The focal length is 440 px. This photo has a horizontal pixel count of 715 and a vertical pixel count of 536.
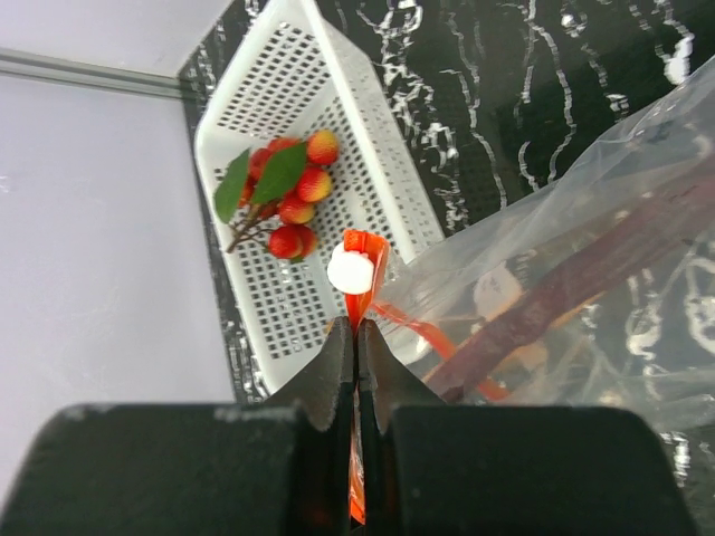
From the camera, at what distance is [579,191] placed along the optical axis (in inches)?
12.99

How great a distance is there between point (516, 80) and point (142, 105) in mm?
703

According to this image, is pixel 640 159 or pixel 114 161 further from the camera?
pixel 114 161

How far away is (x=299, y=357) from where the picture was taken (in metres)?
0.508

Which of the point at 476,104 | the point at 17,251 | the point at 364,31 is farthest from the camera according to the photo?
the point at 17,251

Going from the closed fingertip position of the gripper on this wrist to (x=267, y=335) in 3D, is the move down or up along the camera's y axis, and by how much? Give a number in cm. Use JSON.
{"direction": "down", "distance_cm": 5.2}

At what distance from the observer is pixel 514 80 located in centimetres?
34.9

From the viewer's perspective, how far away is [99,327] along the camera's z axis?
702 millimetres

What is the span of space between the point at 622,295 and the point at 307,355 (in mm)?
332

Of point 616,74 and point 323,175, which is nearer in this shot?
point 616,74

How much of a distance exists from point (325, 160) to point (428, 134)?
121mm

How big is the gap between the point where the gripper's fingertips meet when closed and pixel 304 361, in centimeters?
37.6

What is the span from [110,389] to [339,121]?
564 mm

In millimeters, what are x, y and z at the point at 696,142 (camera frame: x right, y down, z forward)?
(209, -82, 271)

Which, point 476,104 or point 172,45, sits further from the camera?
point 172,45

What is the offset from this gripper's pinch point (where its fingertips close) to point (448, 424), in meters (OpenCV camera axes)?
(0.008, -0.008, -0.116)

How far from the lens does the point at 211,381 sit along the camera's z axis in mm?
811

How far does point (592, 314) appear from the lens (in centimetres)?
32.3

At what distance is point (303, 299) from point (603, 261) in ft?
1.099

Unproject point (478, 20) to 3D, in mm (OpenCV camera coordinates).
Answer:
(98, -212, 365)

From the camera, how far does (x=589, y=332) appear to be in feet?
1.063

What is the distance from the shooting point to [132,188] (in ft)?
2.503

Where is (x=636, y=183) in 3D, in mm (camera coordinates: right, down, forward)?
(196, -64, 309)

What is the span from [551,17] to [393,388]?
0.345 metres

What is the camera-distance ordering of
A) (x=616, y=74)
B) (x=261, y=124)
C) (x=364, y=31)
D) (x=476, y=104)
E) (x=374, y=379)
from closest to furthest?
1. (x=374, y=379)
2. (x=616, y=74)
3. (x=476, y=104)
4. (x=364, y=31)
5. (x=261, y=124)

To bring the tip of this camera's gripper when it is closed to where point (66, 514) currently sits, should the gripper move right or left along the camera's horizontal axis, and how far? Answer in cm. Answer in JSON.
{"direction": "left", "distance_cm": 1.8}

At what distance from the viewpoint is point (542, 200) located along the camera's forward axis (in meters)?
0.347
